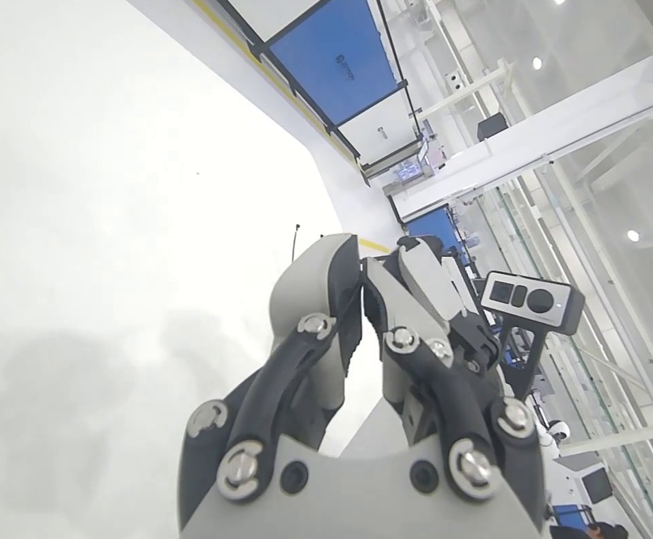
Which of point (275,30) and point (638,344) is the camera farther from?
point (638,344)
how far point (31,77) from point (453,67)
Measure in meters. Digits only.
4.57
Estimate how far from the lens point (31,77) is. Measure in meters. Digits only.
0.22
